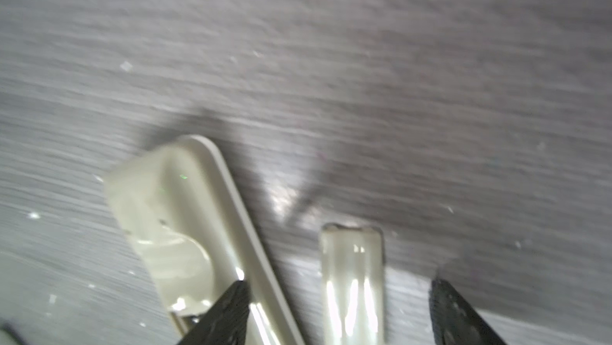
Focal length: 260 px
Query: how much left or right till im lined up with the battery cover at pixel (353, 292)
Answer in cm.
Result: Roughly 0.6 cm right.
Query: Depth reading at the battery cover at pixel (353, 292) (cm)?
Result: It's about 10.2 cm away.
